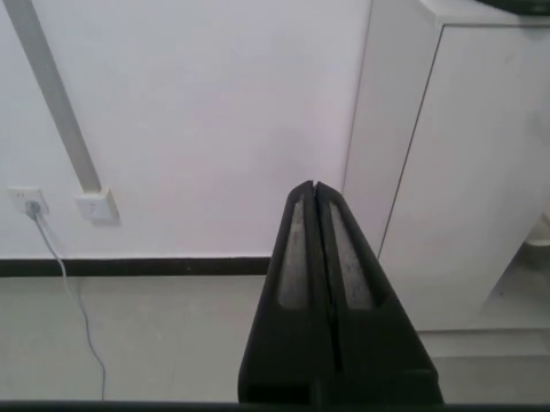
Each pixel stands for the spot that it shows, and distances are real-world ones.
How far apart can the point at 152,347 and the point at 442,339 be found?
2.442 ft

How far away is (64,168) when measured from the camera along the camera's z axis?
83.6 cm

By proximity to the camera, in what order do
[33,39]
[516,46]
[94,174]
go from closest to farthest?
[516,46] → [33,39] → [94,174]

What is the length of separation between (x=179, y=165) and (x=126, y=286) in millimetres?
422

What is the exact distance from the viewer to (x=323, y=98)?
75.7cm

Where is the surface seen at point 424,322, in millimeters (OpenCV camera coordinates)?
(333, 259, 816)

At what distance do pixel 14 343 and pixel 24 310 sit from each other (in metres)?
0.090

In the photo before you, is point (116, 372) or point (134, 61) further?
point (116, 372)

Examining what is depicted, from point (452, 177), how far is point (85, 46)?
2.191 ft

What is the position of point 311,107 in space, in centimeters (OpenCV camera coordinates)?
(7.4, -20.5, 76.8)

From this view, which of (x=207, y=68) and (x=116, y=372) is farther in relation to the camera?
(x=116, y=372)

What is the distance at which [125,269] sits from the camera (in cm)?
103.7

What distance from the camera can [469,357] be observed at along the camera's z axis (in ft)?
3.114

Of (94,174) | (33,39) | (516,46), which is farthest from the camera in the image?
(94,174)

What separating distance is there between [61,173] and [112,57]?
1.020ft

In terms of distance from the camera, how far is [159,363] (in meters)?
0.909

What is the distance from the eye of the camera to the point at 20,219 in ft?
3.040

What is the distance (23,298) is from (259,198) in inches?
27.85

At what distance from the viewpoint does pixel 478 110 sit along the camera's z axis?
0.464m

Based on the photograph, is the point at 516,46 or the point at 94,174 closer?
the point at 516,46

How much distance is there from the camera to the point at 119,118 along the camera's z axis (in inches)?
30.27

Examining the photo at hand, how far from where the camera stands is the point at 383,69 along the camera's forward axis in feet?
1.903

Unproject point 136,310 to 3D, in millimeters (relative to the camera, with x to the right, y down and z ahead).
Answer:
(-370, 280, 996)
